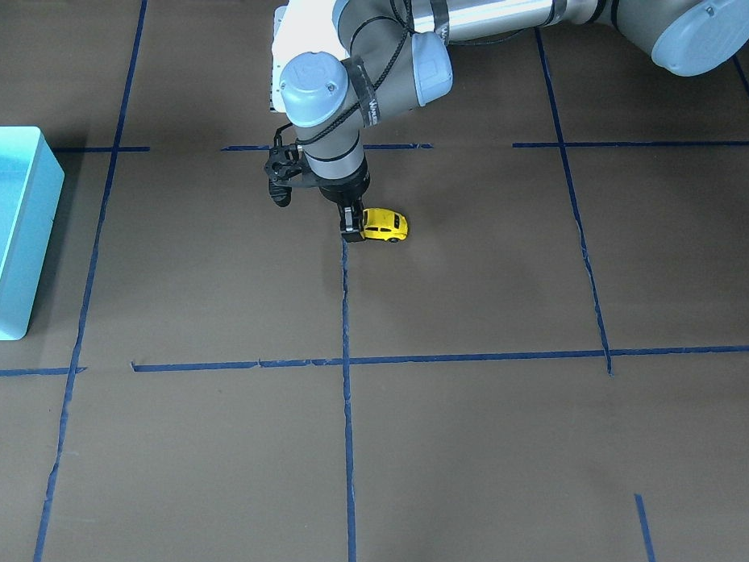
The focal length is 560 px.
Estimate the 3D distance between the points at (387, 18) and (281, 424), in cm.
55.5
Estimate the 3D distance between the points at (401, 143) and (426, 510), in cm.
62.2
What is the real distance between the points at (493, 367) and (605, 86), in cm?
62.8
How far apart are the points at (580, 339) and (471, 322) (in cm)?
17.0
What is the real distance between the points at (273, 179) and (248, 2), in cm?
59.1
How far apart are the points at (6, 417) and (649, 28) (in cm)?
101.1
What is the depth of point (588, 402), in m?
0.821
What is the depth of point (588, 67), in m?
1.101
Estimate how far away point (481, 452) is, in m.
0.790
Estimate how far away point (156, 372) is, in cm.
81.4
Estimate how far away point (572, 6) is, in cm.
76.5
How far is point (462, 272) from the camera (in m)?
0.903
